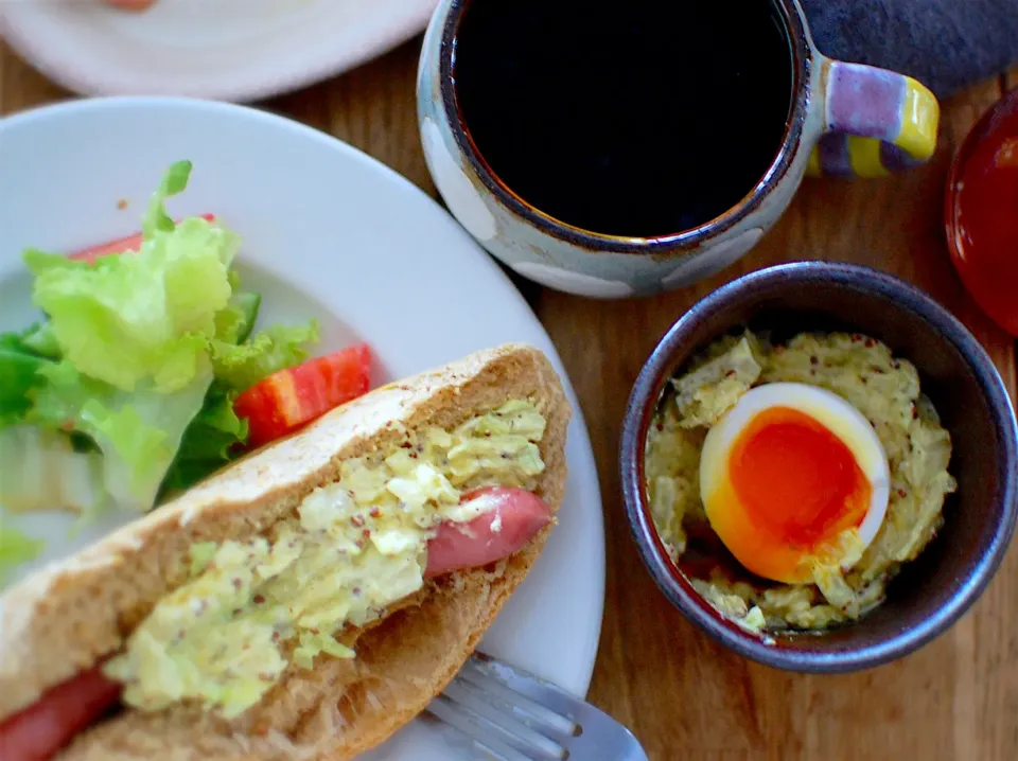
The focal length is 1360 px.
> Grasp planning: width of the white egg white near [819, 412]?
Close to 4.4 cm.
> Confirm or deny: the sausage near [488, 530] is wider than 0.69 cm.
yes
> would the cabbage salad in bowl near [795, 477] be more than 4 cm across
yes
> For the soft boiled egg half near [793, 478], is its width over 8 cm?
no
